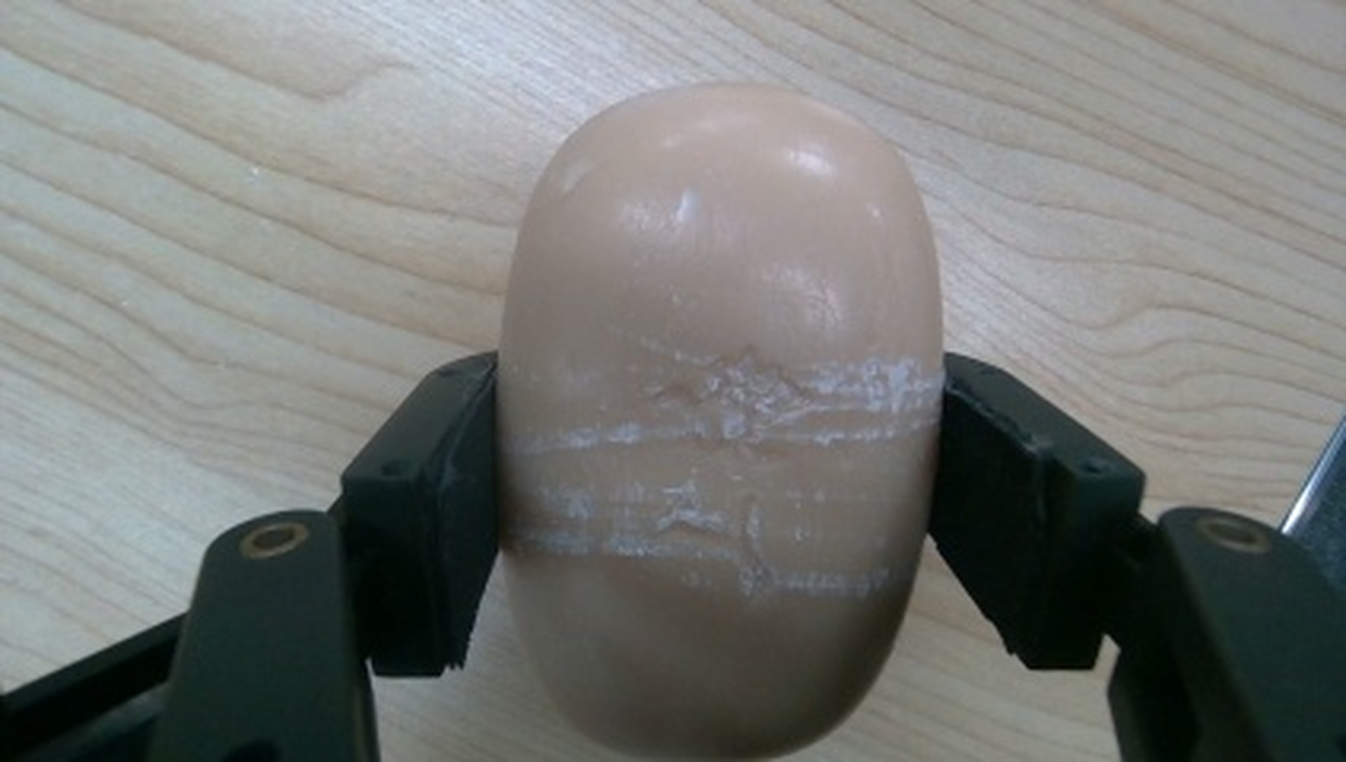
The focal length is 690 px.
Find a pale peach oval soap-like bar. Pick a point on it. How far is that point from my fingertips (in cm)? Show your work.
Where the fingertips would meet: at (726, 420), depth ~ 11.2 cm
Pale peach oval soap-like bar: at (722, 373), depth ~ 7.8 cm
Forward = object depth - fingertip depth = 7.8 - 11.2 = -3.4 cm
Right of the fingertips ~ -0.3 cm
Down from the fingertips ~ -0.7 cm
Total distance = sqrt(forward**2 + right**2 + down**2) = sqrt((-3.4)**2 + (-0.3)**2 + (-0.7)**2) = 3.5 cm
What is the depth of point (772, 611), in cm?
8.1
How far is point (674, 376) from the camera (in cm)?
7.8
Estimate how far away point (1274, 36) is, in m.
0.130
